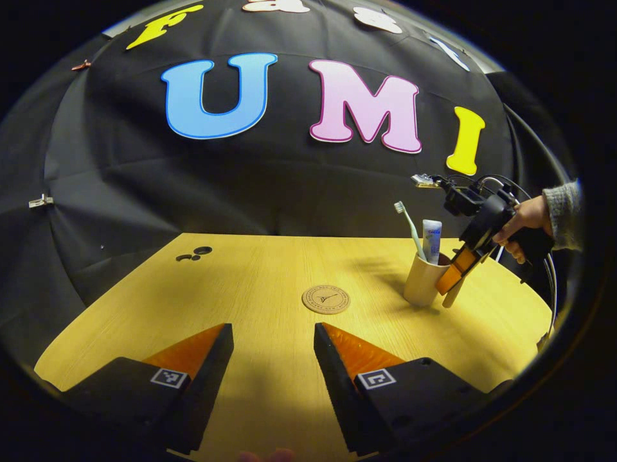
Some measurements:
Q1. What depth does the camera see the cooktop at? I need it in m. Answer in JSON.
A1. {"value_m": null}

Q2. Say the depth of the coaster. I need it in m. Answer in JSON.
A2. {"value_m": 0.355}

Q3. Next: the spot at (292, 316) or the spot at (229, 385), which is closer to the camera? Answer in JSON.
A3. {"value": "spot at (229, 385)"}

